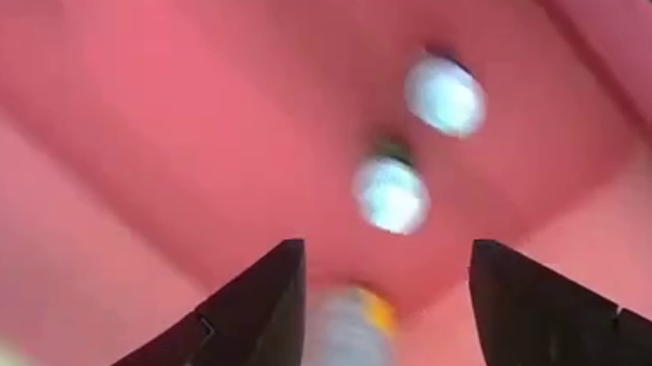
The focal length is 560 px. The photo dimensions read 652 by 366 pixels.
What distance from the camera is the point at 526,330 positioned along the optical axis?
85 millimetres

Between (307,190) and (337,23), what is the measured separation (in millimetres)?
62

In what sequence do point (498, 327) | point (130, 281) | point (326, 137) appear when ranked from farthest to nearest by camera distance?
point (130, 281) → point (326, 137) → point (498, 327)

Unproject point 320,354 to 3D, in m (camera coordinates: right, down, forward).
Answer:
(-0.001, 0.059, 0.193)

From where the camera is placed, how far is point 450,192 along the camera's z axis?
20.3 cm

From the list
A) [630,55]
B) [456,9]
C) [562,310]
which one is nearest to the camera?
[562,310]

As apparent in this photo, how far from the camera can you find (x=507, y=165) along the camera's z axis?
196 mm

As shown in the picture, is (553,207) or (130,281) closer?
(553,207)

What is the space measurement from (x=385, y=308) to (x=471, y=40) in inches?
4.22

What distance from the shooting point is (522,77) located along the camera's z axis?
0.602 feet

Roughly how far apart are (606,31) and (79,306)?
226 millimetres

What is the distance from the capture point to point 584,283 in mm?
210

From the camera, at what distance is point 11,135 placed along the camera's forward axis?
21.2 centimetres

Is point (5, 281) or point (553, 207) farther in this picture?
point (5, 281)

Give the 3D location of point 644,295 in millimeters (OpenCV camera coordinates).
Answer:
(124, 44, 212)

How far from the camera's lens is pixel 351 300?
215 millimetres

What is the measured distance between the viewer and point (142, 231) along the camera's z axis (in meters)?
0.223

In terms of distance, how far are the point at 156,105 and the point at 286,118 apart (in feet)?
0.154

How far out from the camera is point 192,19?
0.188 m

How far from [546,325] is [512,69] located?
123 millimetres

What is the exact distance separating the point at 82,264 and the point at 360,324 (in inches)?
4.61

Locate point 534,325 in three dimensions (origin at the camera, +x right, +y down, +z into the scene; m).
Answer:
(0.031, 0.021, 0.082)

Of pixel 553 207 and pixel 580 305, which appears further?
pixel 553 207
